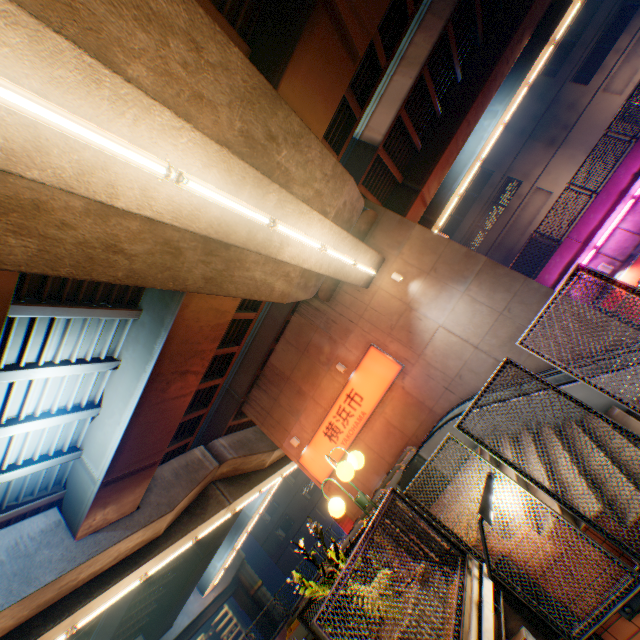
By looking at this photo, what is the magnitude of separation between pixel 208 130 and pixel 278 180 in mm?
2099

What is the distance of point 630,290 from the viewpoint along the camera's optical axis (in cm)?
358

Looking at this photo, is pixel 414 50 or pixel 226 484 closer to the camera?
pixel 414 50

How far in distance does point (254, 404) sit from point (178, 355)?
819 centimetres

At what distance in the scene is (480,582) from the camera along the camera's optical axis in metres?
4.05

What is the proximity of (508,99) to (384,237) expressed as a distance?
568 inches

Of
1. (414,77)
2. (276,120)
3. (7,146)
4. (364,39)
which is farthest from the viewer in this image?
(414,77)

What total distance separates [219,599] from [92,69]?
139 ft

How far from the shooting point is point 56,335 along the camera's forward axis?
7.93m

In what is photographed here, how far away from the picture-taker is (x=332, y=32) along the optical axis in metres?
7.28

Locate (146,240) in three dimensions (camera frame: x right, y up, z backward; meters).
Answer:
(-3.10, 1.42, -5.72)

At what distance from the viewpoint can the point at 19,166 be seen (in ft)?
11.4

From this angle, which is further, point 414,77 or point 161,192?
point 414,77

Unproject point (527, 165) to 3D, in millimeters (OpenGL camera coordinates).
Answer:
(21135, 15737, -32594)

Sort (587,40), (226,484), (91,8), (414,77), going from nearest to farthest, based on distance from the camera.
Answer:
(91,8)
(414,77)
(226,484)
(587,40)

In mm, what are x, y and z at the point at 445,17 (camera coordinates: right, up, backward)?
(5034, 12134, -12836)

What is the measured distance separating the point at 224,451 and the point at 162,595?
17963 millimetres

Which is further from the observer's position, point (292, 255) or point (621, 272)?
point (621, 272)

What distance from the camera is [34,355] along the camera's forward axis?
25.5 ft

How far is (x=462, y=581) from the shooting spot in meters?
3.68

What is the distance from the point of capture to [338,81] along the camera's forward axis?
26.9 feet

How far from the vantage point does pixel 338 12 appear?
7117 mm

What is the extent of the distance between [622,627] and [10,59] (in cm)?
891
